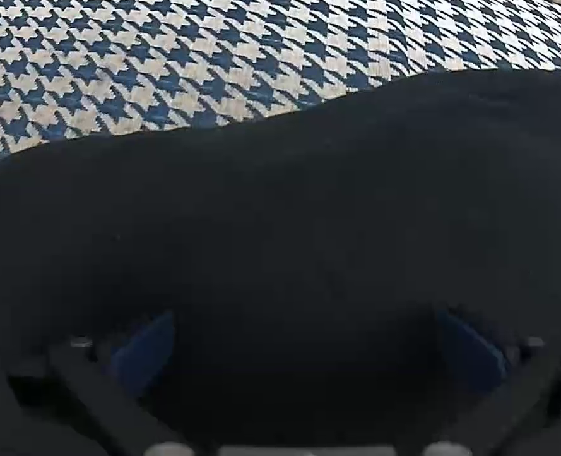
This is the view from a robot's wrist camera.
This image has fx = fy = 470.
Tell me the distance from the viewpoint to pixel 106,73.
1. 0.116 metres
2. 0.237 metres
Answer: 2
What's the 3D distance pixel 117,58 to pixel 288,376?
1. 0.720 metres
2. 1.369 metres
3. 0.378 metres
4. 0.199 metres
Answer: 4
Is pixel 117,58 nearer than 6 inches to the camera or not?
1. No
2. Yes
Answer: 1
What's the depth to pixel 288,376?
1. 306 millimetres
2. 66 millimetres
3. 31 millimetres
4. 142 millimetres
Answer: 4
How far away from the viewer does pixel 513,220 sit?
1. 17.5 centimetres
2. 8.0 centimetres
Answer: 1
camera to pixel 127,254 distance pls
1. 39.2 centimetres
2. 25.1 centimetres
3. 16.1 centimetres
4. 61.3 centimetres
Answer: 3
